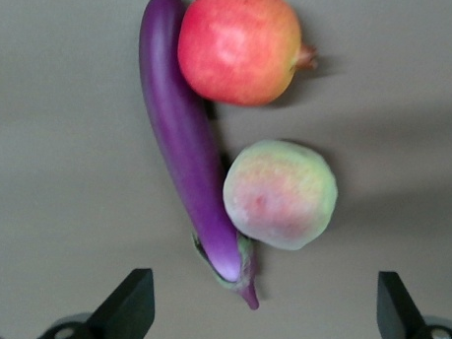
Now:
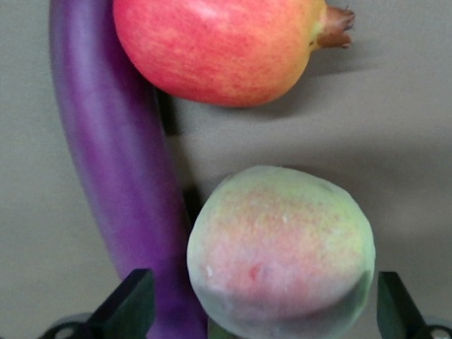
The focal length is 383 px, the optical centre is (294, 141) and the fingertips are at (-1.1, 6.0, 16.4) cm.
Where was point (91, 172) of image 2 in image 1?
[166, 145]
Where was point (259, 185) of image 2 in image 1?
[263, 152]
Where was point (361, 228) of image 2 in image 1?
[324, 177]
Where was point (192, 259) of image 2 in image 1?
[225, 194]
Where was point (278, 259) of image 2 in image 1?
[272, 193]
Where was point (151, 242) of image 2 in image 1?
[202, 185]
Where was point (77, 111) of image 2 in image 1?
[157, 110]
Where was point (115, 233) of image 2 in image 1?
[181, 180]
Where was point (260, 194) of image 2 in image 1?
[263, 157]
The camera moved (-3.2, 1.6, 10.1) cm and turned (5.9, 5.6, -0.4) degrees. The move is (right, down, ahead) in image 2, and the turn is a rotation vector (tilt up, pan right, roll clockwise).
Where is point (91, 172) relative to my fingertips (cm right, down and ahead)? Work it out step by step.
Same point in image 1: (166, 145)
Lens distortion: small
Without the rotation = (166, 145) rotated by (-5.9, -5.6, 0.4) degrees = (122, 185)
Parallax in x = 122 − 91 = 31 px
Pixels from centre = 122 − 294 = -172 px
Depth = (focal length × move right − pixels from centre × move ahead) / parallax = (383 × (-3.2) − (-172) × 10.1) / 31 = (-1225.6 − (-1737.2)) / 31 = 511.6 / 31 = 16.5 cm
Right of the camera = (x − centre x) × depth / focal length = (91 − 294) × 16.5 / 383 = -8.7 cm
Down from the camera = (y − centre y) × depth / focal length = (172 − 141) × 16.5 / 383 = 1.3 cm
Offset = (right, down, depth) − fingertips = (-8.7, 1.3, 16.5) − (-1.1, 6.0, 16.4) = (-7.6, -4.7, 0.1) cm
Between the fingers? no
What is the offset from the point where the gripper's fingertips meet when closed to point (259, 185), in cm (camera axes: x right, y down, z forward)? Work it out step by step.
Same point in image 1: (263, 152)
Lens distortion: small
Without the rotation = (263, 152) rotated by (-5.9, -5.6, 0.4) degrees = (224, 192)
Parallax in x = 224 − 259 = -35 px
Pixels from centre = 224 − 294 = -70 px
Depth = (focal length × move right − pixels from centre × move ahead) / parallax = (383 × (-3.2) − (-70) × 10.1) / (-35) = (-1225.6 − (-707)) / (-35) = -518.6 / (-35) = 14.8 cm
Right of the camera = (x − centre x) × depth / focal length = (259 − 294) × 14.8 / 383 = -1.4 cm
Down from the camera = (y − centre y) × depth / focal length = (185 − 141) × 14.8 / 383 = 1.7 cm
Offset = (right, down, depth) − fingertips = (-1.4, 1.7, 14.8) − (-1.1, 6.0, 16.4) = (-0.3, -4.3, -1.6) cm
Between the fingers? no
